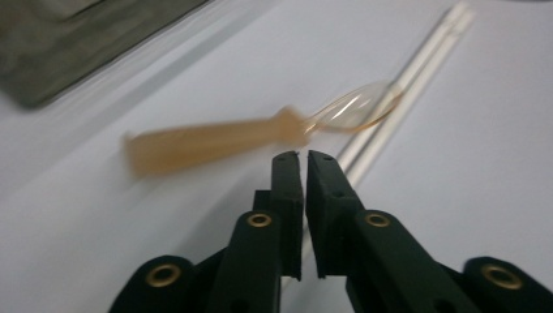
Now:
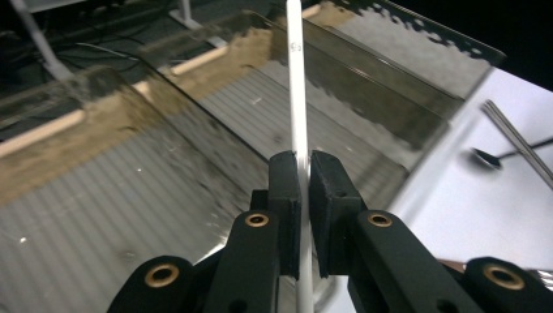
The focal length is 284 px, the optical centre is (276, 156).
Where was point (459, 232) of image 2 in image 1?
out of view
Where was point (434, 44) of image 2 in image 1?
out of view
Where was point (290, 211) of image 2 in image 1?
on the gripper
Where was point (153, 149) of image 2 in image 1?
out of view
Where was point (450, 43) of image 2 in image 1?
out of view
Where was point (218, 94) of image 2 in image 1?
out of view
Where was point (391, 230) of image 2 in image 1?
on the gripper
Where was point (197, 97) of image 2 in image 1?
out of view
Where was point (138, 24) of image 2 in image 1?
out of view
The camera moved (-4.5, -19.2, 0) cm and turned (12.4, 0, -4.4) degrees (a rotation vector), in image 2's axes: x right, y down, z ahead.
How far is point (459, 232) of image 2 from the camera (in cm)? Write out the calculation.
In image 1: out of view, so can't triangulate
Depth by eye ≈ 27.2 cm
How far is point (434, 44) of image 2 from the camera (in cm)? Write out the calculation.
In image 1: out of view, so can't triangulate
Depth by eye ≈ 39.2 cm
